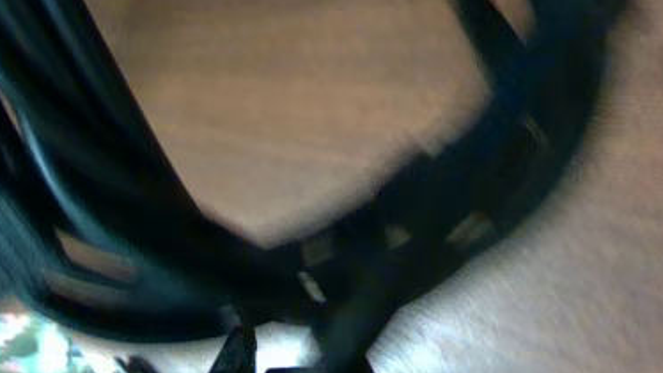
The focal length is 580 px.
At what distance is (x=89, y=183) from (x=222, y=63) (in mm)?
394

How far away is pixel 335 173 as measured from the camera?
0.35 meters

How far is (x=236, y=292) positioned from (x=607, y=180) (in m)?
0.18

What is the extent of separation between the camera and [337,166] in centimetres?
34.8

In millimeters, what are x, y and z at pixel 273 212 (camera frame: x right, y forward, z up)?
(-40, 395, -17)

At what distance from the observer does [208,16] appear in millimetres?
496

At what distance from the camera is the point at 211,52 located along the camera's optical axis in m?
0.48

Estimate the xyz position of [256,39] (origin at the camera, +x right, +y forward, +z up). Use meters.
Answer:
(-0.058, 0.429, 0.111)

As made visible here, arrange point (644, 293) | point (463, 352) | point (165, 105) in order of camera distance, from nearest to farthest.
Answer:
point (644, 293), point (463, 352), point (165, 105)

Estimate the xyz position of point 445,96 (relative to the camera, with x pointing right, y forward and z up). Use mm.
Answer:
(56, 289, 45)

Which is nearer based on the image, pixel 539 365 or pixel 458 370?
pixel 539 365

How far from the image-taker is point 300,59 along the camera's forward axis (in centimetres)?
38.5

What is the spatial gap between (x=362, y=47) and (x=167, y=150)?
26.5 centimetres

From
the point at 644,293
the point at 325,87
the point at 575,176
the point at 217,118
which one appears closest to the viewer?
the point at 644,293

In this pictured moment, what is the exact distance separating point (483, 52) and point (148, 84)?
16.21 inches

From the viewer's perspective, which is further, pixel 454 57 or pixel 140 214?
pixel 454 57

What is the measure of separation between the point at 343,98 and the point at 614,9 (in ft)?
0.53

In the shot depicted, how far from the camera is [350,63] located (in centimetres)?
34.6

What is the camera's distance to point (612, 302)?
0.732 feet

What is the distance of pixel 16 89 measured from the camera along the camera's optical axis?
8.1 centimetres

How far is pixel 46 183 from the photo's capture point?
0.09 meters

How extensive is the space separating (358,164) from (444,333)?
0.345 ft

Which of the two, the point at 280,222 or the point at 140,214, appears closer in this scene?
the point at 140,214
